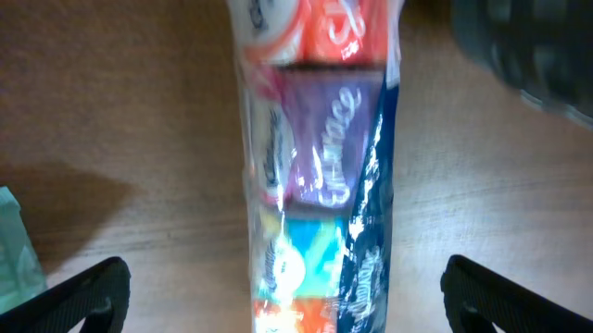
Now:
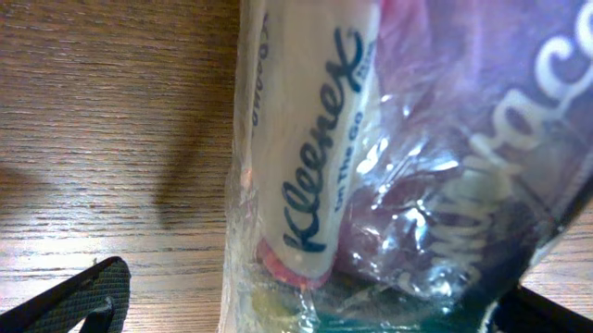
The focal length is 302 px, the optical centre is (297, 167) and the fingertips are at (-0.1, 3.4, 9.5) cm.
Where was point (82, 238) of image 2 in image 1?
[162, 221]
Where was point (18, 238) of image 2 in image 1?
[125, 224]
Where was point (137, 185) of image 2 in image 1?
[190, 185]
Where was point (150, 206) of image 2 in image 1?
[199, 197]
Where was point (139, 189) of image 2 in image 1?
[192, 187]
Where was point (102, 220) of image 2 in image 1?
[172, 209]
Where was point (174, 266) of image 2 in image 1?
[216, 235]
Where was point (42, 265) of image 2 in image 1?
[139, 241]
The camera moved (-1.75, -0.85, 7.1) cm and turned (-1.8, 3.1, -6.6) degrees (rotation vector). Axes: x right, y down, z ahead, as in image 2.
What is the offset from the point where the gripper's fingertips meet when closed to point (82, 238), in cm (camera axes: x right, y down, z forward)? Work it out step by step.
Match in image 1: (162, 221)
Lens distortion: small
Corrected for the turn = (162, 221) rotated by (1.8, -3.1, 6.6) degrees = (138, 195)
Parallax in x = 138 - 82 = 56 px
Pixels from centre = 138 - 297 = -159 px
Depth = (focal length * move right - pixels from centre * move ahead) / parallax = (302 * (-1.75) - (-159) * 7.1) / 56 = (-528.5 - (-1128.9)) / 56 = 600.4 / 56 = 10.7 cm
Right of the camera = (x - centre x) * depth / focal length = (82 - 297) * 10.7 / 302 = -7.6 cm
Down from the camera = (y - centre y) * depth / focal length = (238 - 167) * 10.7 / 302 = 2.5 cm
From the fingertips = (right, down, depth) - fingertips = (-7.6, 2.5, 10.7) - (-0.1, 3.4, 9.5) = (-7.5, -0.9, 1.2) cm
If I closed now, would that point be between the fingertips? no
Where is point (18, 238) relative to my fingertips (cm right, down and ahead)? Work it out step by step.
Match in image 1: (125, 224)
Lens distortion: small
Corrected for the turn = (125, 224) rotated by (1.8, -3.1, 6.6) degrees = (98, 194)
Parallax in x = 98 - 18 = 80 px
Pixels from centre = 98 - 297 = -199 px
Depth = (focal length * move right - pixels from centre * move ahead) / parallax = (302 * (-1.75) - (-199) * 7.1) / 80 = (-528.5 - (-1412.9)) / 80 = 884.4 / 80 = 11.1 cm
Right of the camera = (x - centre x) * depth / focal length = (18 - 297) * 11.1 / 302 = -10.3 cm
Down from the camera = (y - centre y) * depth / focal length = (238 - 167) * 11.1 / 302 = 2.6 cm
From the fingertips = (right, down, depth) - fingertips = (-10.3, 2.6, 11.1) - (-0.1, 3.4, 9.5) = (-10.2, -0.8, 1.6) cm
If I closed now, would that point be between the fingertips? no
